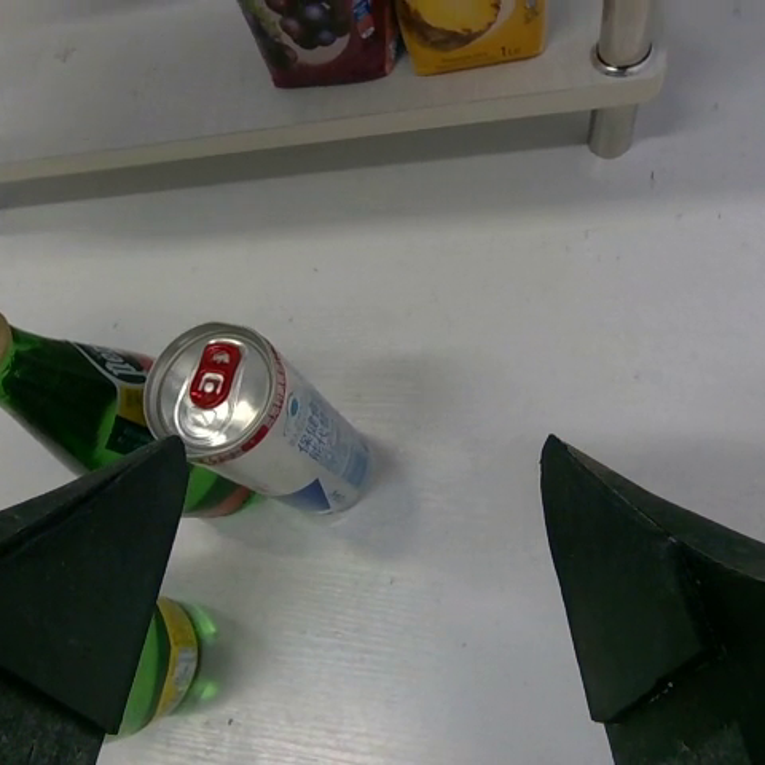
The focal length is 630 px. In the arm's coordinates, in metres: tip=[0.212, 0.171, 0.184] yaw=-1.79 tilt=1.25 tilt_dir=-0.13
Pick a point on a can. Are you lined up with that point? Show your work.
Can: at (254, 423)
Going straight down, the gripper lands at: (466, 542)
Gap right in the picture ≈ -0.053 m
Gap up in the picture ≈ 0.026 m
Picture right, in the arm's axes = (cos(yaw), sin(yaw)) = (cos(-1.79), sin(-1.79)) = (-0.217, -0.976)
Picture up, in the arm's axes = (-sin(yaw), cos(yaw)) = (0.976, -0.217)
Move = gap right × picture right + gap up × picture up = -0.053 × (-0.217, -0.976) + 0.026 × (0.976, -0.217) = (0.037, 0.046) m
Goal = tip + move = (0.212, 0.171) + (0.037, 0.046) = (0.249, 0.217) m
Distance to move = √(0.037² + 0.046²) = 0.059 m
Lined up (within 0.02 m)? 0.059 ≥ 0.02, so no
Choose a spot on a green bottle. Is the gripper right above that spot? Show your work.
Green bottle: at (74, 394)
Going straight down, the gripper lands at: (466, 542)
Gap right in the picture ≈ -0.119 m
Gap up in the picture ≈ 0.038 m
Picture right, in the arm's axes = (cos(yaw), sin(yaw)) = (cos(-1.79), sin(-1.79)) = (-0.217, -0.976)
Picture up, in the arm's axes = (-sin(yaw), cos(yaw)) = (0.976, -0.217)
Move = gap right × picture right + gap up × picture up = -0.119 × (-0.217, -0.976) + 0.038 × (0.976, -0.217) = (0.063, 0.108) m
Goal = tip + move = (0.212, 0.171) + (0.063, 0.108) = (0.275, 0.279) m
Distance to move = √(0.063² + 0.108²) = 0.125 m
Lined up (within 0.02 m)? 0.125 ≥ 0.02, so no
